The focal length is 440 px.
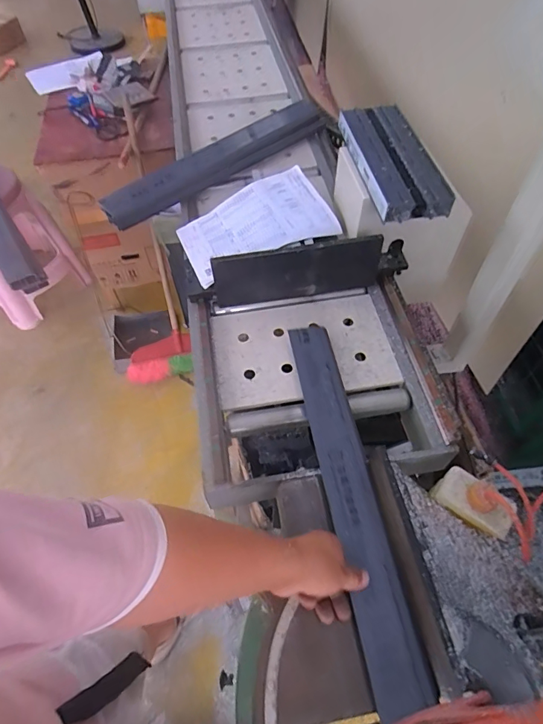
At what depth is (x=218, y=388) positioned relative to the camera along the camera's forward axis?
0.739m

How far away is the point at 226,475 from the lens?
2.111ft

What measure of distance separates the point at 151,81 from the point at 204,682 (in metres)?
1.919

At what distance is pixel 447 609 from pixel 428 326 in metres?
1.345

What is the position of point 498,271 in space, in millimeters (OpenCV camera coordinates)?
(403, -160, 781)

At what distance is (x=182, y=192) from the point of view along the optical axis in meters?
1.013

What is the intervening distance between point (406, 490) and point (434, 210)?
17.16 inches

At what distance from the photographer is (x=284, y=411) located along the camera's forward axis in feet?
2.366

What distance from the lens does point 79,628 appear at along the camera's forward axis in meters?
0.305

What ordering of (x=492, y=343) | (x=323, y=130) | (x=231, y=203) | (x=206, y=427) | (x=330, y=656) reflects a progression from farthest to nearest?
(x=492, y=343) → (x=323, y=130) → (x=231, y=203) → (x=206, y=427) → (x=330, y=656)

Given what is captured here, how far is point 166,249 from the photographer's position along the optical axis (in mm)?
1379

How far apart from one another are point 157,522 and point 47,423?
1508 millimetres

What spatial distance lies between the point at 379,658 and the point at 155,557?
31.4 cm

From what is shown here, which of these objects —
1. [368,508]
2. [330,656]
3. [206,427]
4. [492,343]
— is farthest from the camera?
[492,343]

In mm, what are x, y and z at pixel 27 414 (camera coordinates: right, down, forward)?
(-938, 201, 1689)

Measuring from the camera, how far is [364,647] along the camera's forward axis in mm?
505

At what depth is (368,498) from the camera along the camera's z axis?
1.915 ft

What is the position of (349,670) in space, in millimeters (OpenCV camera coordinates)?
(89, 350, 499)

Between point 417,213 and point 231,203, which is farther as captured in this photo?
point 231,203

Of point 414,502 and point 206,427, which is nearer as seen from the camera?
point 414,502

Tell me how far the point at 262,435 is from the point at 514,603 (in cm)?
57.7

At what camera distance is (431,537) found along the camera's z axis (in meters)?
0.588

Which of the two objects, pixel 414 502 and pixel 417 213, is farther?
pixel 417 213
